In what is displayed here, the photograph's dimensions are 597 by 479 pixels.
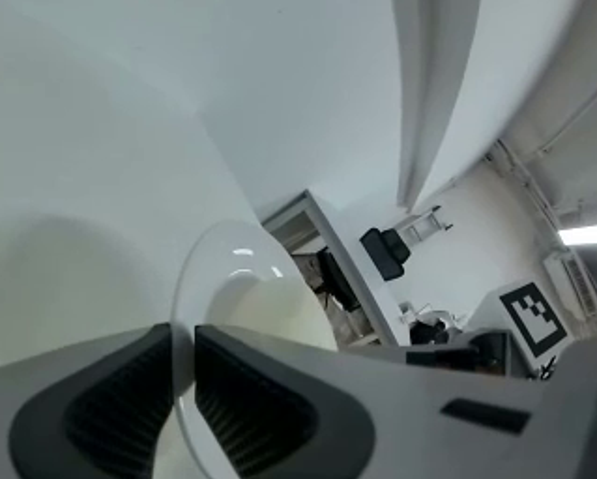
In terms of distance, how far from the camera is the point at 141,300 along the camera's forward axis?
18.9 centimetres

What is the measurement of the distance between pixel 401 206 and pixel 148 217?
4.342 meters

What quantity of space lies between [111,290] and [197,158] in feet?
1.047

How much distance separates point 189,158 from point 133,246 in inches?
9.42

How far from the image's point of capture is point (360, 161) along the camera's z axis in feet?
5.147

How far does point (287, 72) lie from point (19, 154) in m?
0.641

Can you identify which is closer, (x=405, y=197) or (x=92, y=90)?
(x=92, y=90)

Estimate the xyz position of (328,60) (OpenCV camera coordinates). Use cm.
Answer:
(10.8, -45.7, 68.5)

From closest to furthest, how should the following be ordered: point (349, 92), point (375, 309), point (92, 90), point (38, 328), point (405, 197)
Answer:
point (38, 328)
point (92, 90)
point (349, 92)
point (375, 309)
point (405, 197)

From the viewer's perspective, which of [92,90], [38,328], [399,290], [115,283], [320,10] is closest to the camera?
[38,328]

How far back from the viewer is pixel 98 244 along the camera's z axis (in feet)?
0.561

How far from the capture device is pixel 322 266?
2464mm

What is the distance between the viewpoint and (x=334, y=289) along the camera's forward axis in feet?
8.123

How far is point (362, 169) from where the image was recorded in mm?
1713

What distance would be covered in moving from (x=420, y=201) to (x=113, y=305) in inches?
163.65

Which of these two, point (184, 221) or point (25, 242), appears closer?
point (25, 242)

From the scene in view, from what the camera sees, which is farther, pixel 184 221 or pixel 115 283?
pixel 184 221

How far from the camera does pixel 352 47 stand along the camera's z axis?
0.692 meters

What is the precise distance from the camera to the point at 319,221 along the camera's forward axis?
1.465m

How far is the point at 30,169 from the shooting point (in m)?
0.135

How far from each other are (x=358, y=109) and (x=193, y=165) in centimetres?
82.3

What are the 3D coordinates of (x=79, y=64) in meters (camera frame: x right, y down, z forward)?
(-0.270, -0.230, 0.244)

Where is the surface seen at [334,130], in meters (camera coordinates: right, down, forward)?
(0.150, -0.402, 1.059)
